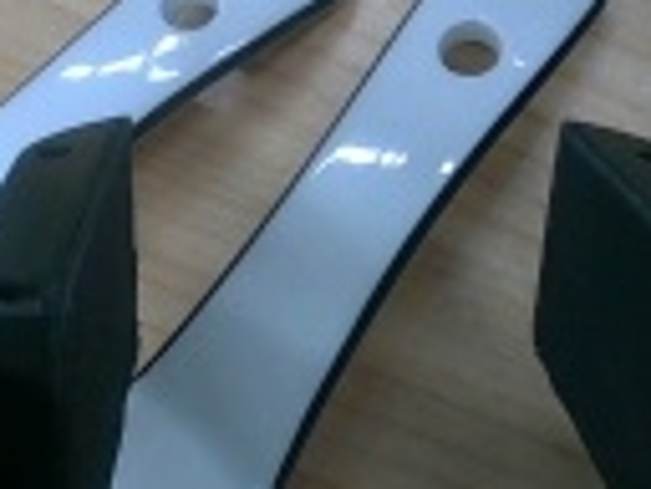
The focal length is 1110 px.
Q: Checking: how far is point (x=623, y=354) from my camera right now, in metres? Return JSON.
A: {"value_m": 0.084}
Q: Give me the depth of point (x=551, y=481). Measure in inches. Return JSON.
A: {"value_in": 4.6}
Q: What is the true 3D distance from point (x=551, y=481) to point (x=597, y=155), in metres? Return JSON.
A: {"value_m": 0.042}
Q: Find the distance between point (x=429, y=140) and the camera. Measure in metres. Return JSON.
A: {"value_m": 0.120}
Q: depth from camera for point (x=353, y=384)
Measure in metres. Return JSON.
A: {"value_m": 0.122}
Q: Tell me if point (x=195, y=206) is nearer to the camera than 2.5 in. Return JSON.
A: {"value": false}
